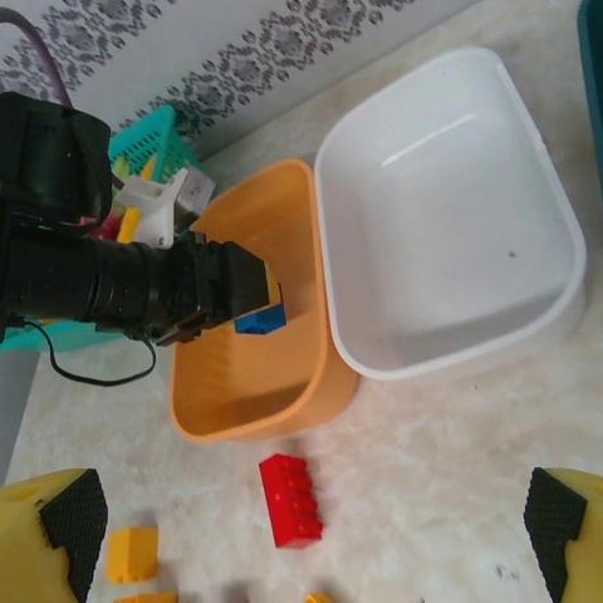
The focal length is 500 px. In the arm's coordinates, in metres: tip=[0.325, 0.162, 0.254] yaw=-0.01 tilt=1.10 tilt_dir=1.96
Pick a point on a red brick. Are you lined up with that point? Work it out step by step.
Red brick: at (290, 501)
Going straight down, the gripper lands at: (587, 547)
Error right in the image ≈ -0.180 m
Error up in the image ≈ 0.036 m
Image right, in the arm's axes = (cos(yaw), sin(yaw)) = (cos(-0.01), sin(-0.01)) = (1.000, -0.010)
Image up, in the arm's axes = (-sin(yaw), cos(yaw)) = (0.010, 1.000)
Move = error right × image right + error up × image up = -0.180 × (1.000, -0.010) + 0.036 × (0.010, 1.000) = (-0.180, 0.038) m
Target = tip + move = (0.325, 0.162) + (-0.180, 0.038) = (0.145, 0.200) m
Length of the move = √((-0.180)² + 0.038²) = 0.184 m
Lined up (within 0.02 m)? 0.184 ≥ 0.02, so no
